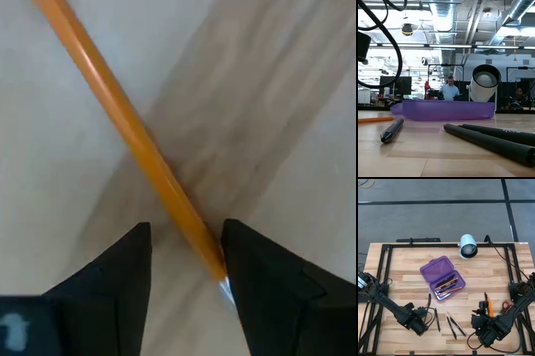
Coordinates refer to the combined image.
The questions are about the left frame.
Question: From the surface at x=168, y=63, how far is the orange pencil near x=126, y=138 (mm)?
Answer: Roughly 27 millimetres

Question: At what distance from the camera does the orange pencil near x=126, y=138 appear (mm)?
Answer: Roughly 103 millimetres

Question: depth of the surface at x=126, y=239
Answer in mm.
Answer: Roughly 88 millimetres

